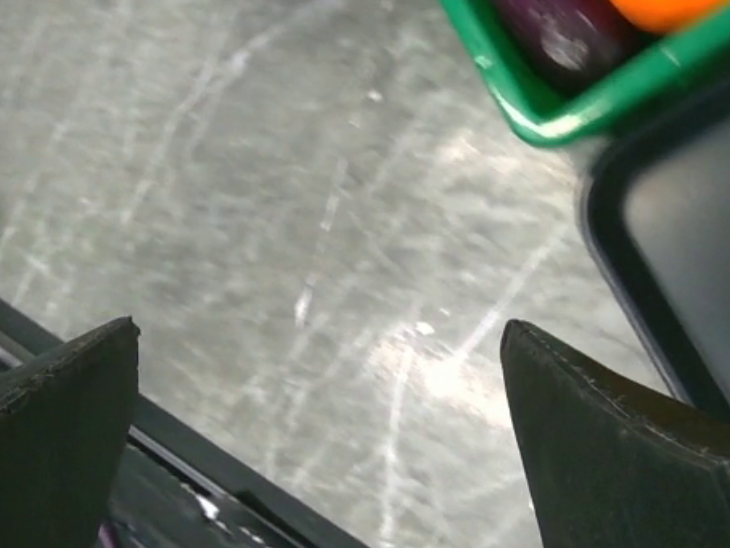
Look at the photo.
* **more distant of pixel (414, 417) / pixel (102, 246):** pixel (102, 246)
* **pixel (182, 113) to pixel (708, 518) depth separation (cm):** 40.5
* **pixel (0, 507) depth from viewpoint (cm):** 8.9
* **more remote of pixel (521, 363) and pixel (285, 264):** pixel (285, 264)
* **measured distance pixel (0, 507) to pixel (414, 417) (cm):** 28.6
